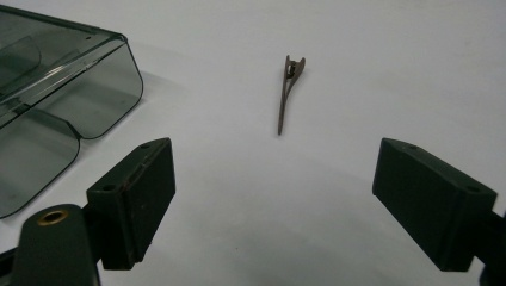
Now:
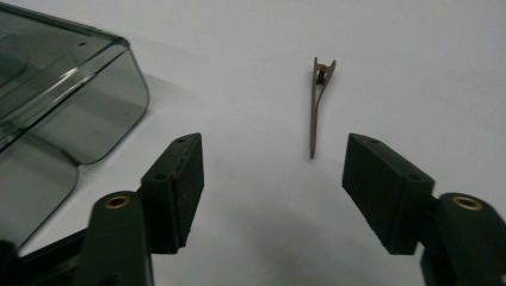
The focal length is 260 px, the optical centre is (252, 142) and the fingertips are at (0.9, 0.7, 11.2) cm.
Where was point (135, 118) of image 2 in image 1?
[130, 105]
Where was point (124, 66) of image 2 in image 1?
[122, 58]
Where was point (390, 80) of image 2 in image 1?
[353, 75]
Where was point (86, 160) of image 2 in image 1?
[87, 135]
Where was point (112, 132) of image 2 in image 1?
[110, 115]
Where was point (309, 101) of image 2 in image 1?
[281, 92]
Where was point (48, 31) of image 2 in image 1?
[58, 31]
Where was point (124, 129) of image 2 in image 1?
[121, 113]
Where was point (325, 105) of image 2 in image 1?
[294, 95]
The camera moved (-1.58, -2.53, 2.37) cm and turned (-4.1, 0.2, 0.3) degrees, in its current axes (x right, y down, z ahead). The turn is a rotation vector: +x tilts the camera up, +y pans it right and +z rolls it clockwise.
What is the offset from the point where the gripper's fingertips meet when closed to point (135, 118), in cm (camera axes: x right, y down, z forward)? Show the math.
Same point in image 1: (130, 105)
Lens distortion: small
Without the rotation = (130, 105) rotated by (4.1, -0.2, -0.3) degrees = (127, 86)
Parallax in y = 86 - 118 = -32 px
Pixels from centre = 86 - 142 = -56 px
Depth = (focal length × move down - pixels from centre × move ahead) / parallax = (260 × (-2.53) - (-56) × 2.37) / (-32) = (-657.8 - (-132.72)) / (-32) = -525.08 / (-32) = 16.4 cm
Right of the camera = (x - centre x) × depth / focal length = (135 - 252) × 16.4 / 260 = -7.4 cm
Down from the camera = (y - centre y) × depth / focal length = (118 - 142) × 16.4 / 260 = -1.5 cm
Offset = (right, down, depth) - fingertips = (-7.4, -1.5, 16.4) - (0.9, 0.7, 11.2) = (-8.3, -2.2, 5.2) cm
Between the fingers? no
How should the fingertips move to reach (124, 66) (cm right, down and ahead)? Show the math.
Same point in image 1: (122, 58)
Lens distortion: small
Without the rotation = (122, 58) rotated by (4.1, -0.2, -0.3) degrees = (117, 37)
Parallax in y = 37 - 66 = -29 px
Pixels from centre = 37 - 142 = -105 px
Depth = (focal length × move down - pixels from centre × move ahead) / parallax = (260 × (-2.53) - (-105) × 2.37) / (-29) = (-657.8 - (-248.85)) / (-29) = -408.95 / (-29) = 14.1 cm
Right of the camera = (x - centre x) × depth / focal length = (124 - 252) × 14.1 / 260 = -6.9 cm
Down from the camera = (y - centre y) × depth / focal length = (66 - 142) × 14.1 / 260 = -4.1 cm
Offset = (right, down, depth) - fingertips = (-6.9, -4.1, 14.1) - (0.9, 0.7, 11.2) = (-7.8, -4.8, 2.9) cm
Between the fingers? no
